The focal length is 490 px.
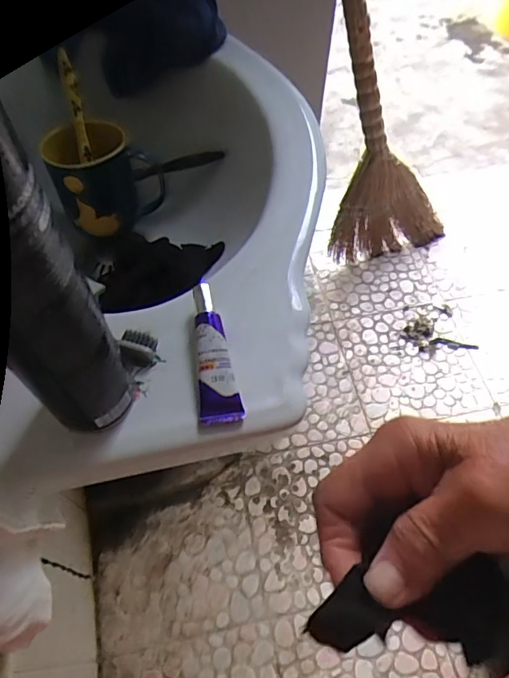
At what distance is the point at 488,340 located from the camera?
1.23 meters

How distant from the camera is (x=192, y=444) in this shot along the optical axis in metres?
0.30

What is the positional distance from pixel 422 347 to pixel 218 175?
0.81 m

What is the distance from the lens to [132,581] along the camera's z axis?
3.124 ft

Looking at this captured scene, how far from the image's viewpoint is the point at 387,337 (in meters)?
1.23

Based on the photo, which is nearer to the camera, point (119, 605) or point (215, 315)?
point (215, 315)

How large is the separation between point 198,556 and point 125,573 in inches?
5.75

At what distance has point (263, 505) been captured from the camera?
1006 millimetres

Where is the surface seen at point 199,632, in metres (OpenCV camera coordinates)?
(-0.099, 0.530, 0.893)

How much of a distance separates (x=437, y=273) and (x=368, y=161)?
0.40 metres

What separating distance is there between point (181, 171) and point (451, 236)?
1.06m

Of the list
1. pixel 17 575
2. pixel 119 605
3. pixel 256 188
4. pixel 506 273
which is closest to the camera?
pixel 17 575

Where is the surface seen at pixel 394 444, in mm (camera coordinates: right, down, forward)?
(67, 51, 237)

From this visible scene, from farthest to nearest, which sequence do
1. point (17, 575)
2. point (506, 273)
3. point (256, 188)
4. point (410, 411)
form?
point (506, 273) → point (410, 411) → point (256, 188) → point (17, 575)

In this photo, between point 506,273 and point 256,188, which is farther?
point 506,273

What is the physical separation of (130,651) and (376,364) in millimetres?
779

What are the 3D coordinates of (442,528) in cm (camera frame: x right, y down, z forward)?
(7.8, 7.9, 20.6)

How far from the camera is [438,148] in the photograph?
1.84m

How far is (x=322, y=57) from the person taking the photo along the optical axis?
645mm

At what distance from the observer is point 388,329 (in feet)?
4.06

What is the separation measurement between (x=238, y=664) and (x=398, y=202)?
1076 mm

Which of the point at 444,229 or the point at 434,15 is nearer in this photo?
the point at 444,229

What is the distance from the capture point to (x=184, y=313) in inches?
13.87
